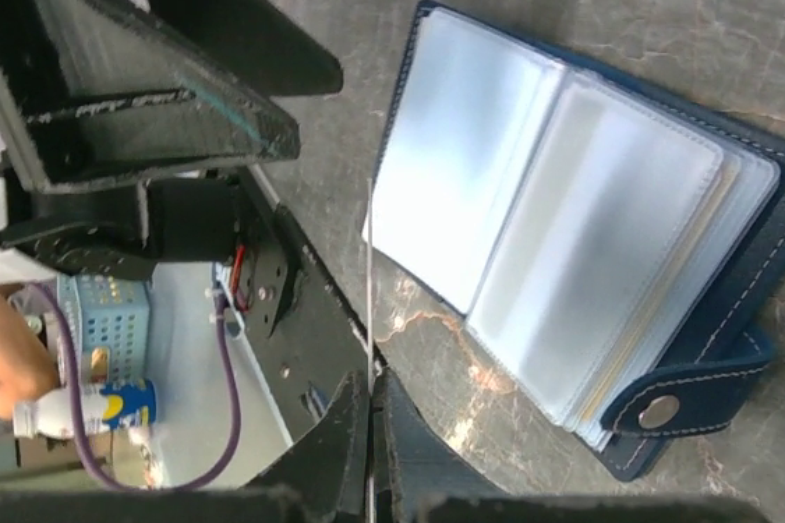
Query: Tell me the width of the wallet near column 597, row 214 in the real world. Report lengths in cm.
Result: 9.9 cm.
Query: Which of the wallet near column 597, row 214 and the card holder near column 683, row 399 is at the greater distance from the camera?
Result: The wallet.
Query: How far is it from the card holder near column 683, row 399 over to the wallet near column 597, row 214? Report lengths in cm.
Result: 6.3 cm.
